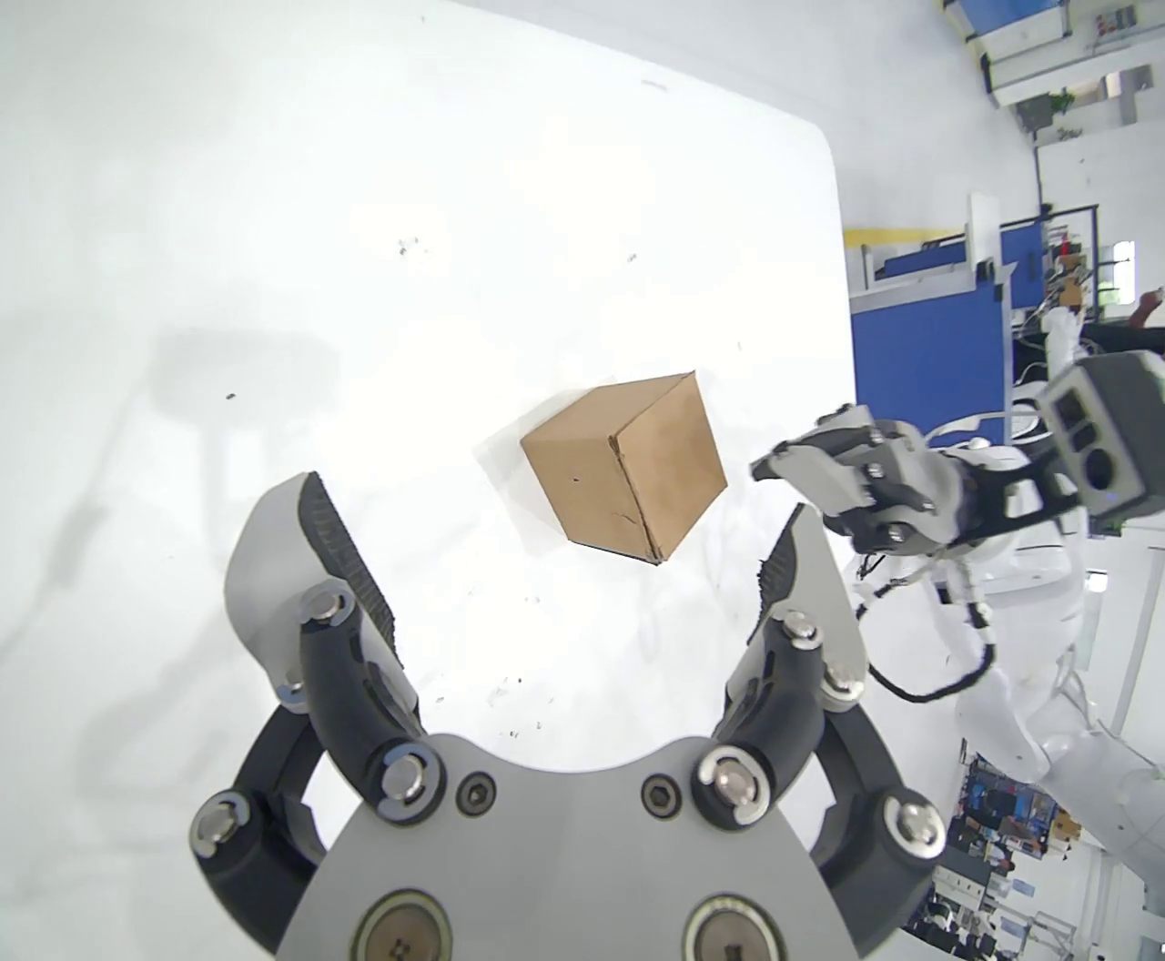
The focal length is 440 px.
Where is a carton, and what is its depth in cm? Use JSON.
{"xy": [626, 472], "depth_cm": 22.3}
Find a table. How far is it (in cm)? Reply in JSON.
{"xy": [271, 227], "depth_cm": 18.6}
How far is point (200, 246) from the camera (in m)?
0.171
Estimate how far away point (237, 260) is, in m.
0.179
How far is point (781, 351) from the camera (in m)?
0.482
